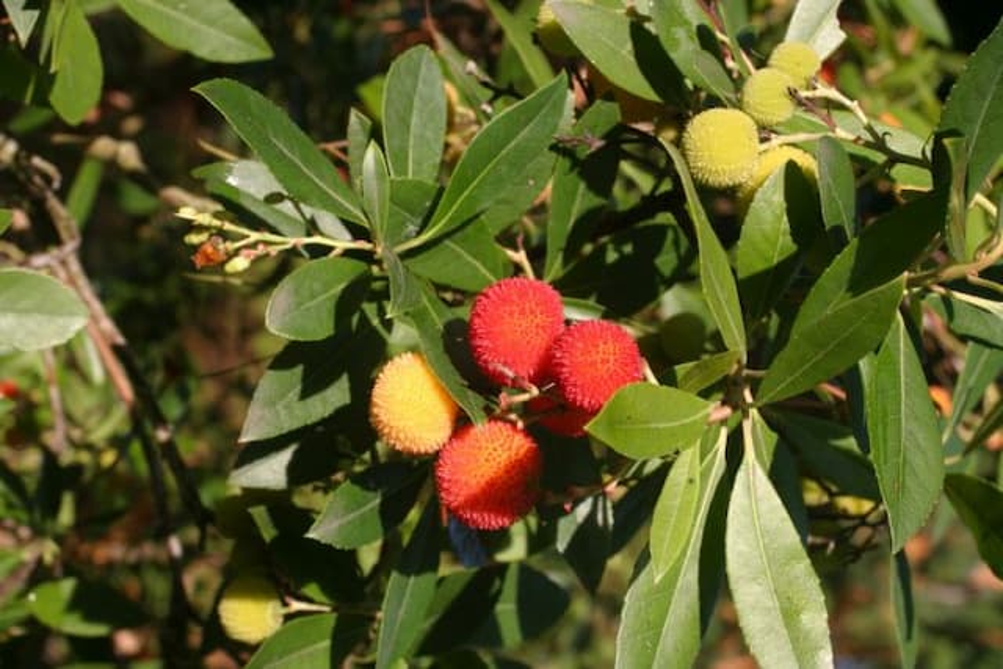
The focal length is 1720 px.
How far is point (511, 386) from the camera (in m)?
0.36
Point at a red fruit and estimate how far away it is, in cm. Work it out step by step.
Position in the image: (514, 329)
Opposite edges: (497, 381), (532, 279)
Apparent span = sqrt((532 - 497)^2 + (381 - 279)^2) = 108 px
Physical span ≈ 2.3 cm
Depth = focal length * physical span / apparent span = 1720 * 2.3 / 108 = 36.6 cm
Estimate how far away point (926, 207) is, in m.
0.35
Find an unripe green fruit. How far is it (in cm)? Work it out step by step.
Position in the image: (721, 148)
Opposite edges: (718, 187), (724, 110)
Apparent span = sqrt((724 - 718)^2 + (187 - 110)^2) = 77 px
Physical span ≈ 1.7 cm
Depth = focal length * physical span / apparent span = 1720 * 1.7 / 77 = 38.0 cm
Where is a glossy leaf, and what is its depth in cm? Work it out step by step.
Position in the image: (905, 436)
Opposite edges: (895, 320), (905, 542)
Apparent span = sqrt((905 - 895)^2 + (542 - 320)^2) = 222 px
Physical span ≈ 4.6 cm
Depth = focal length * physical span / apparent span = 1720 * 4.6 / 222 = 35.6 cm
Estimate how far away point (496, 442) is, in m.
0.36
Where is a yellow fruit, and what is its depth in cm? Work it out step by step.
Position in the image: (411, 406)
Opposite edges: (395, 358), (428, 453)
Apparent span = sqrt((428 - 395)^2 + (453 - 358)^2) = 101 px
Physical span ≈ 2.2 cm
Depth = focal length * physical span / apparent span = 1720 * 2.2 / 101 = 37.5 cm
